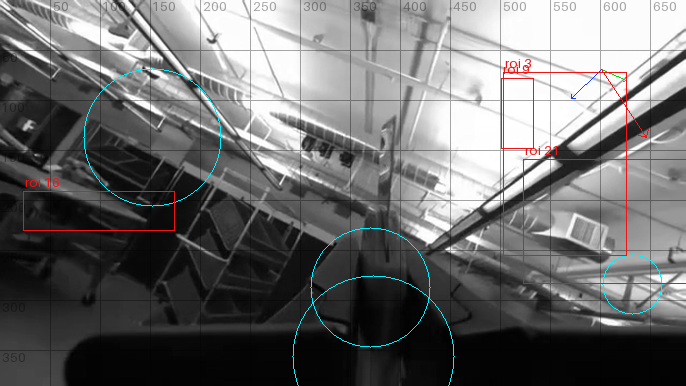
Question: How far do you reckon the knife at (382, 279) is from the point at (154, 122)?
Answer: 510 cm.

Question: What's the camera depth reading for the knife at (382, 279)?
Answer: 8 cm.

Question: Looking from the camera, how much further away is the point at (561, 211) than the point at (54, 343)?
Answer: 90 cm.

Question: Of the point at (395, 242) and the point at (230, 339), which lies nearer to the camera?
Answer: The point at (230, 339).

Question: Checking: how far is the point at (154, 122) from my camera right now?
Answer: 444 cm.

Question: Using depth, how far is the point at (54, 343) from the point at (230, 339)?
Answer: 340 cm.

